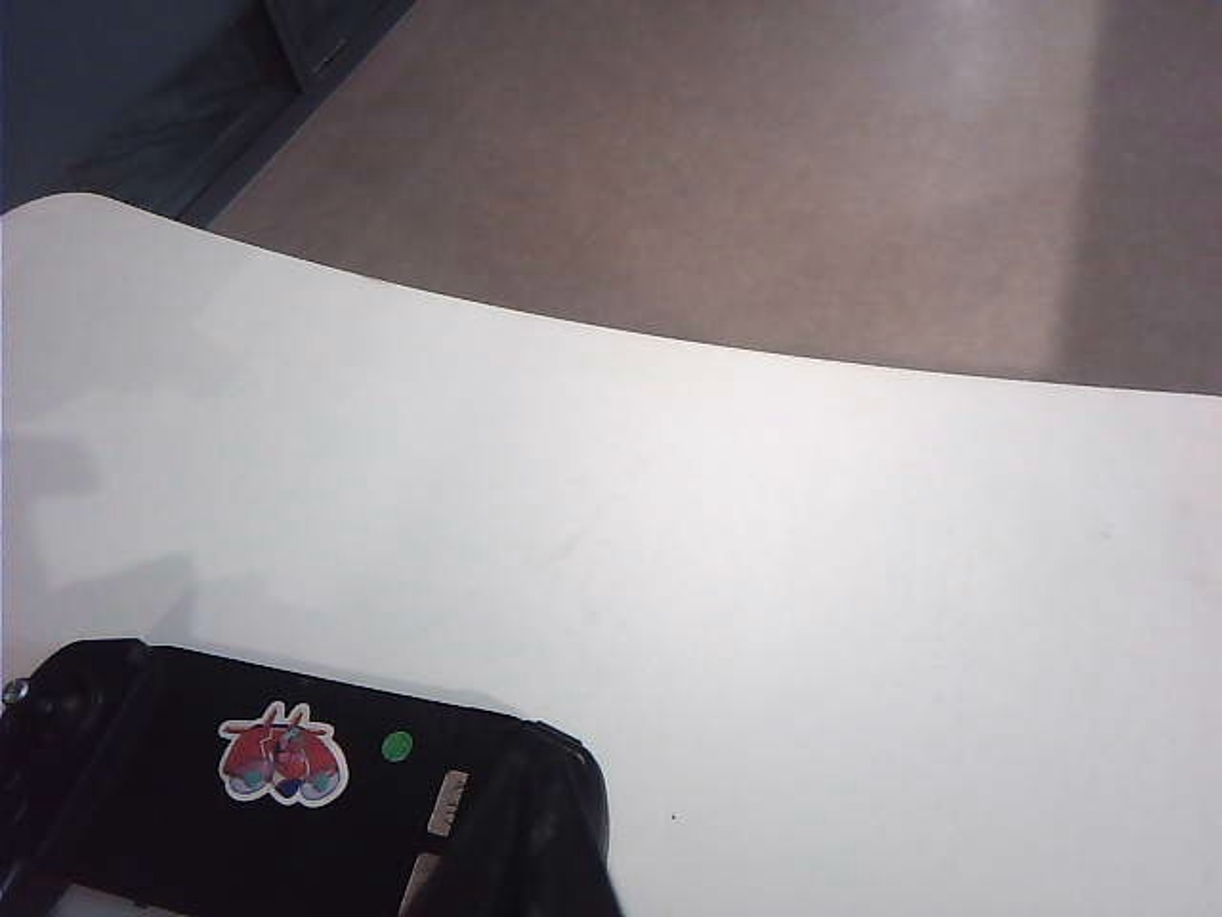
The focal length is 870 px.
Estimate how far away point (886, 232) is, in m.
1.448
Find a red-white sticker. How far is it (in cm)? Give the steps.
Position in the image: (287, 759)
Opposite edges: (224, 754), (342, 754)
Apparent size = 342 - 224 = 118 px
Real size ≈ 4.0 cm
Depth = focal length × real size / apparent size = 870 × 4.0 / 118 = 29.5 cm
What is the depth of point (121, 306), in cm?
47.5
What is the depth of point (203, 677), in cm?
30.9
